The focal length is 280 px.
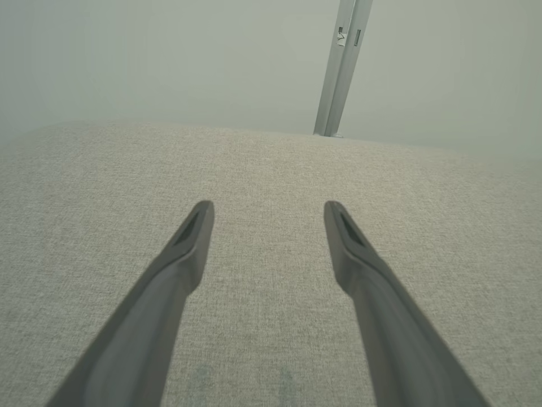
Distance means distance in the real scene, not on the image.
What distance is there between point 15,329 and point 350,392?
0.670 ft

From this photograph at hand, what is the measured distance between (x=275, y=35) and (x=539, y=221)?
1.928ft

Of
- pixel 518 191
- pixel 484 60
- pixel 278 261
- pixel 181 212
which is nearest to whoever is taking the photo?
pixel 278 261

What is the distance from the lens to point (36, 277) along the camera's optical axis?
18.5cm

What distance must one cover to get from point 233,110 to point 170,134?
14.34 inches

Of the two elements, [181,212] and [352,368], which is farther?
[181,212]

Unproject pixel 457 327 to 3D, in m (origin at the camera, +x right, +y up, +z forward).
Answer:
(0.129, -0.086, 0.194)

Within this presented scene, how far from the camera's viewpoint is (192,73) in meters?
0.66

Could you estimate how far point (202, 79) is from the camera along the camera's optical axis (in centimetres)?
66.7

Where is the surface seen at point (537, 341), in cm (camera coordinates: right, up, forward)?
(18.7, -9.7, 19.2)

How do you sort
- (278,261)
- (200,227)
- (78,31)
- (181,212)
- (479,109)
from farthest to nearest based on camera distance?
(479,109) > (78,31) > (181,212) > (278,261) > (200,227)

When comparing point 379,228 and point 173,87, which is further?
point 173,87

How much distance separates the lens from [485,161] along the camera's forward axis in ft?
1.44

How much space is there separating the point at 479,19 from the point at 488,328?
74.5 centimetres

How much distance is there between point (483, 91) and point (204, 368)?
91.3cm

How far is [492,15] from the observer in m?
0.62

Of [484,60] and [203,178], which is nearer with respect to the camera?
[203,178]

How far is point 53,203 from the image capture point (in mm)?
244

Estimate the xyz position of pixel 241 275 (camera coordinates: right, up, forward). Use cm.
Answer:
(-2.1, -5.3, 20.6)

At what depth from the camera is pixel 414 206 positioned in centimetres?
29.4

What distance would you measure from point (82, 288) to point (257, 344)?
12.5 cm

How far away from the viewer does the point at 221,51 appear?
0.63 metres

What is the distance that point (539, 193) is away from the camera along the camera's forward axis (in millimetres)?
361
